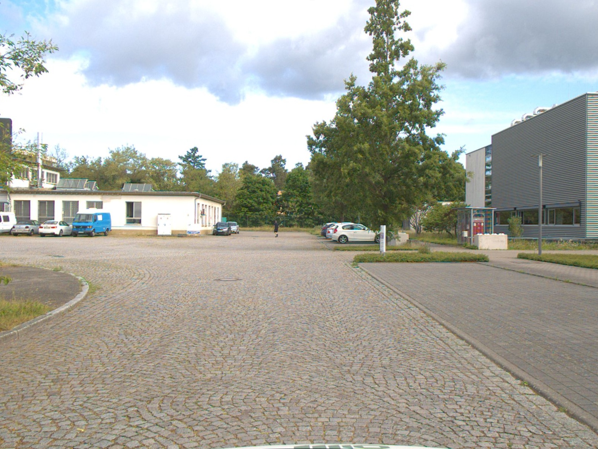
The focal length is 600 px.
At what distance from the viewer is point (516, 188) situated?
46383mm

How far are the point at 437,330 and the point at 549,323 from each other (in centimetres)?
182

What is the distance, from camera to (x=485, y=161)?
5379 centimetres

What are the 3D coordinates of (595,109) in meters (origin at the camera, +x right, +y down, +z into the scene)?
(17.44, -6.41, 35.10)

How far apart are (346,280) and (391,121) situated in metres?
17.7

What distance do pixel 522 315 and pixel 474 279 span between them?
20.4ft

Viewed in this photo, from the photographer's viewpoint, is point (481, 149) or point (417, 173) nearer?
point (417, 173)

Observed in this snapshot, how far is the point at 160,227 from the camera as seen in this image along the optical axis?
61.2 meters

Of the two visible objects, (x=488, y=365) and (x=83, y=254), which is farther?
(x=83, y=254)

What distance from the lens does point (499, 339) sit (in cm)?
797

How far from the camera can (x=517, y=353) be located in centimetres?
711

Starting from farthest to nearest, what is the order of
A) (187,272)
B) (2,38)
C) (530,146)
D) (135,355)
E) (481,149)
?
1. (481,149)
2. (530,146)
3. (187,272)
4. (135,355)
5. (2,38)

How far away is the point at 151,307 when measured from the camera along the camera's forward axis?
36.0ft

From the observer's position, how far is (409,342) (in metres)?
7.80

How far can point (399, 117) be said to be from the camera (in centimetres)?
3200

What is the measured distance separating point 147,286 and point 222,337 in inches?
305

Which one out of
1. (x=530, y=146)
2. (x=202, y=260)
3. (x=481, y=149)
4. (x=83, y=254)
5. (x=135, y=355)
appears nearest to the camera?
(x=135, y=355)

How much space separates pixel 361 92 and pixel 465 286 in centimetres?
2150

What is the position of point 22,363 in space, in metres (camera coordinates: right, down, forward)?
(-3.08, 1.48, 6.78)

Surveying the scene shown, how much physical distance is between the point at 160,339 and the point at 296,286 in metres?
6.85

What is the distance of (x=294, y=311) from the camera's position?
10557mm

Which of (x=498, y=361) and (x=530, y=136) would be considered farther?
(x=530, y=136)

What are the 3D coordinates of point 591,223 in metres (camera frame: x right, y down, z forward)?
(17.15, -0.04, 35.13)
